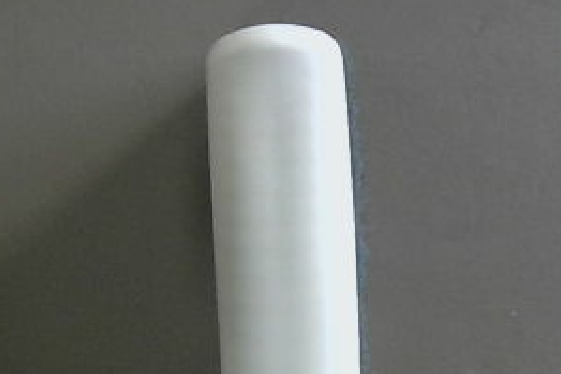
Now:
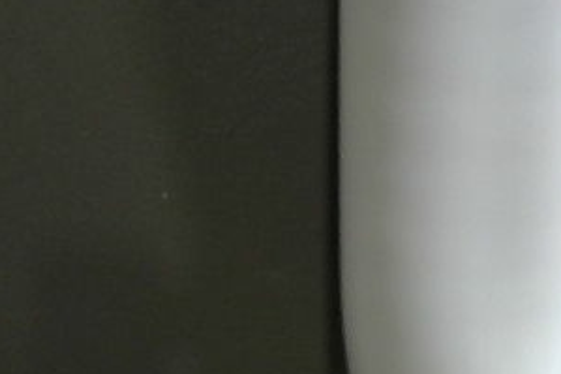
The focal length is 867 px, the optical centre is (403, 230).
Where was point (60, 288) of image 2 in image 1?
out of view
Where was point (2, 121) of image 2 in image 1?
[71, 357]
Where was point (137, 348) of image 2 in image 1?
out of view
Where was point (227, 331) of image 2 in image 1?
out of view
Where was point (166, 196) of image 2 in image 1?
out of view
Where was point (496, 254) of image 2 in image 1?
out of view
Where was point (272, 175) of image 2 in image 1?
out of view
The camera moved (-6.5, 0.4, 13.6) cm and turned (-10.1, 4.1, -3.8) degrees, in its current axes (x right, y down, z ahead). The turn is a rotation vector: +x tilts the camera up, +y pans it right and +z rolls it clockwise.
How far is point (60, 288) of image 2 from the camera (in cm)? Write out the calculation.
Same point in image 1: out of view, so can't triangulate
Estimated depth ~ 17.6 cm
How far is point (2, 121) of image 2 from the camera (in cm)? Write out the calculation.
Same point in image 1: (71, 357)
Lens distortion: small
With the camera's turn undone = (71, 357) rotated by (10.1, -4.1, 3.8) degrees = (-2, 180)
Disparity in y = 180 - 121 = 59 px
Pixels from centre = 180 - 230 = -50 px
Depth = (focal length * move down - pixels from centre * move ahead) / disparity = (867 * 0.4 - (-50) * 13.6) / 59 = (346.8 - (-680)) / 59 = 1026.8 / 59 = 17.4 cm
